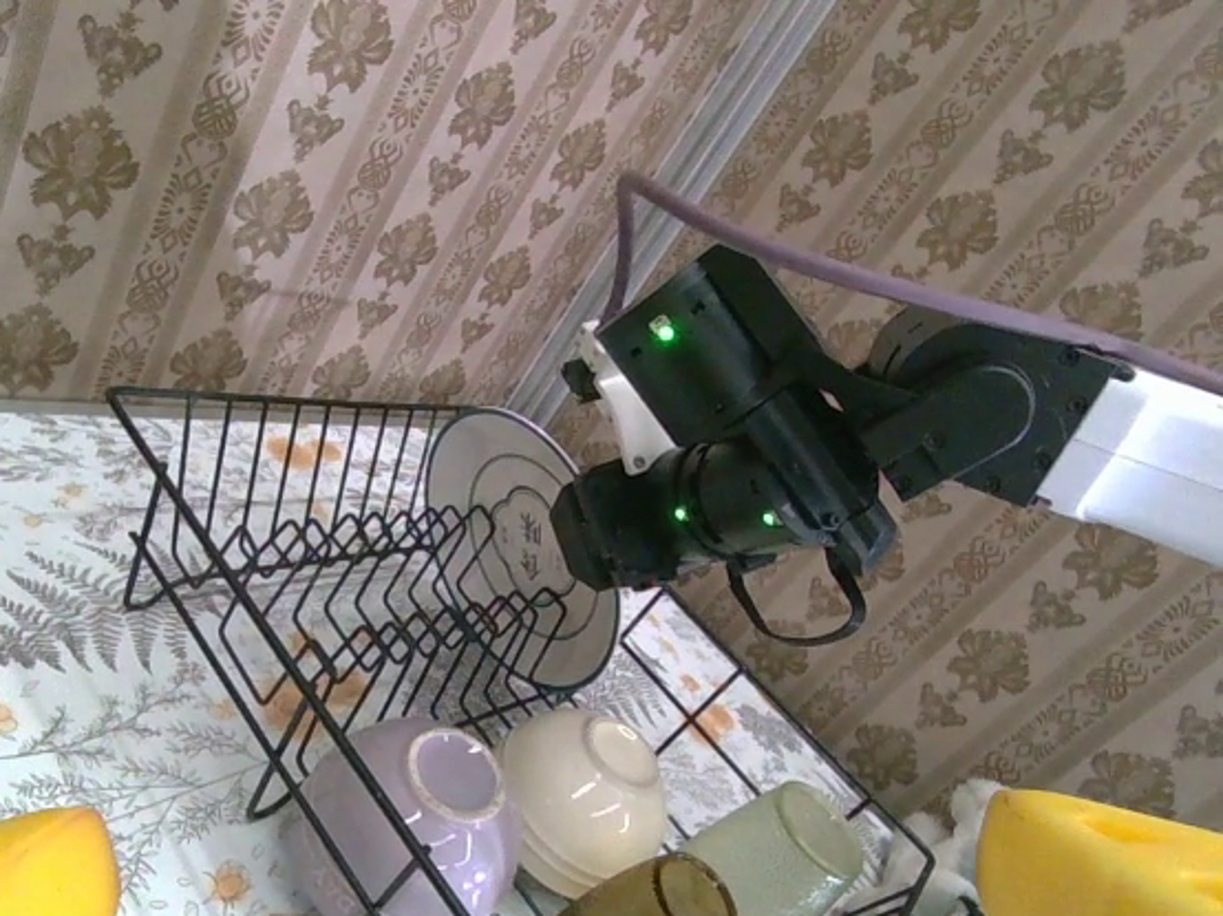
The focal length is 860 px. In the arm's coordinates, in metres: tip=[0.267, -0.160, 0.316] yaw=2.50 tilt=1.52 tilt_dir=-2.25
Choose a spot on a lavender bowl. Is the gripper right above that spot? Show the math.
Lavender bowl: at (440, 778)
Spot straight below the gripper: below the image
Error right in the image ~ 0.073 m
Error up in the image ~ 0.222 m
Image right, in the arm's axes = (cos(yaw), sin(yaw)) = (cos(2.50), sin(2.50)) = (-0.801, 0.598)
Image up, in the arm's axes = (-sin(yaw), cos(yaw)) = (-0.598, -0.801)
Move = error right * image right + error up * image up = 0.073 * (-0.801, 0.598) + 0.222 * (-0.598, -0.801) = (-0.191, -0.134) m
Goal = tip + move = (0.267, -0.160) + (-0.191, -0.134) = (0.076, -0.294) m
Length of the move = sqrt((-0.191)**2 + (-0.134)**2) = 0.233 m
Lined up (within 0.02 m)? 0.233 >= 0.02, so no
